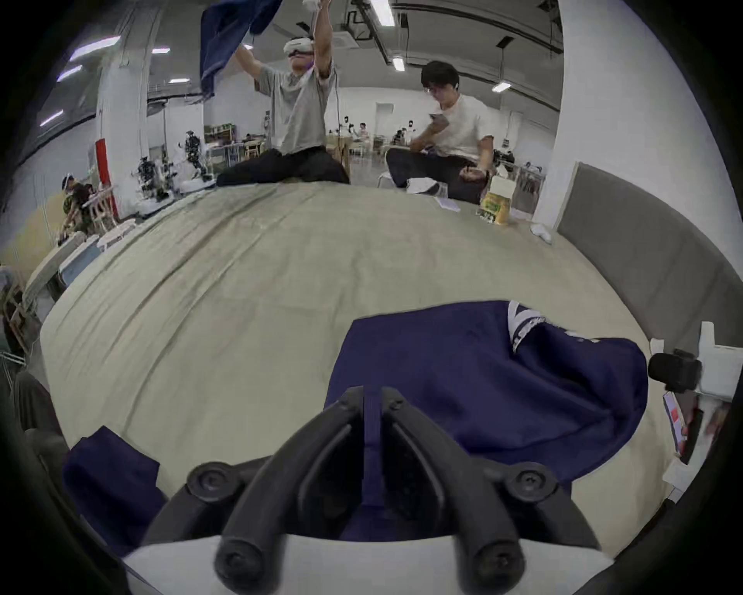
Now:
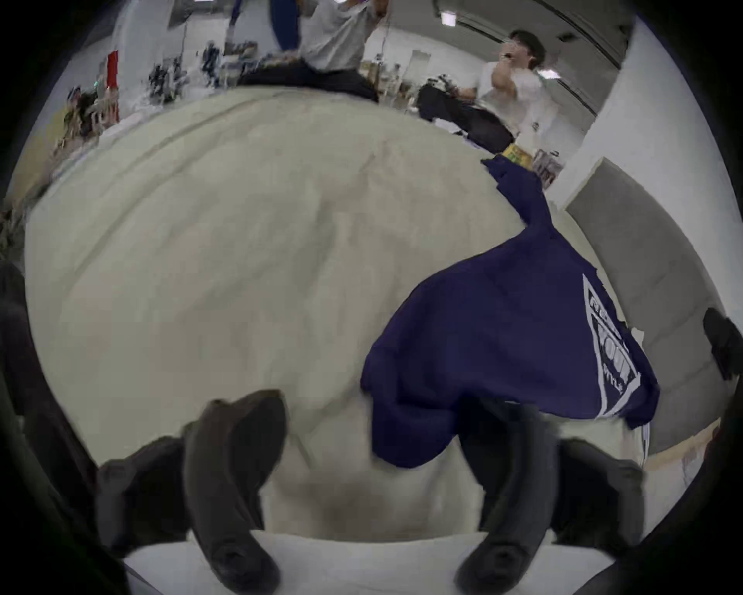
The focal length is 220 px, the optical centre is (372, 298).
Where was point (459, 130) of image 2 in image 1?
[434, 184]
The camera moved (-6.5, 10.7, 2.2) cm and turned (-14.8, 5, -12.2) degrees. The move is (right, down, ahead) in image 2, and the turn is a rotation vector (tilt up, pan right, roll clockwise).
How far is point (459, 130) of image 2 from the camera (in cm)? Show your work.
In image 1: (434, 184)
Lens distortion: too large to triangulate
Depth ≈ 89.0 cm
